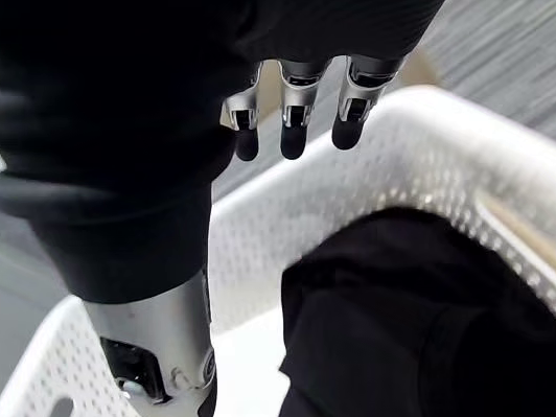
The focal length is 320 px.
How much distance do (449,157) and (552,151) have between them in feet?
0.16

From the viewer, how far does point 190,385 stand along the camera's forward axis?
0.07 m

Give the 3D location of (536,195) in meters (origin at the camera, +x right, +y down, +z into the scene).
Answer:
(0.095, -0.004, 0.122)

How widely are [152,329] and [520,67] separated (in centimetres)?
120.5

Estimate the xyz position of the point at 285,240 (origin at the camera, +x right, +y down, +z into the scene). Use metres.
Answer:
(0.006, 0.023, 0.228)

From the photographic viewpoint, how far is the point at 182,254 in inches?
2.41

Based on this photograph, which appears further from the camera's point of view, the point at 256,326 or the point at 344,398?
the point at 256,326

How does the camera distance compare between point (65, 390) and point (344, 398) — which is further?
point (65, 390)

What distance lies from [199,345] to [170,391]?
0.044 feet

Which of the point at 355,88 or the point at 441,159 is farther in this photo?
the point at 441,159

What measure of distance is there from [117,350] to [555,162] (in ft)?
0.48

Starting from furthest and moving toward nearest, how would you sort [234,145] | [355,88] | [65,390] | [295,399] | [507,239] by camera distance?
1. [65,390]
2. [295,399]
3. [507,239]
4. [355,88]
5. [234,145]

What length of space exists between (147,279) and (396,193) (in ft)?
0.60

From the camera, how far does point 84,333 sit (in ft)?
0.83

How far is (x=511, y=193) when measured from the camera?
134mm

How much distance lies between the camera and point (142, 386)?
0.235 ft

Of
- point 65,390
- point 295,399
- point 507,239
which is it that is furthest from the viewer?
point 65,390

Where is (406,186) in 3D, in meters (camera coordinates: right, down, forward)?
(0.080, -0.014, 0.203)

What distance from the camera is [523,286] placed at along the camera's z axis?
0.501ft

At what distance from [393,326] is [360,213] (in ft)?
0.26

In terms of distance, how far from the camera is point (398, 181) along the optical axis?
0.20 m

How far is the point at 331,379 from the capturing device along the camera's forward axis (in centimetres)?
18.0

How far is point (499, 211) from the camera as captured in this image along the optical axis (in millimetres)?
146
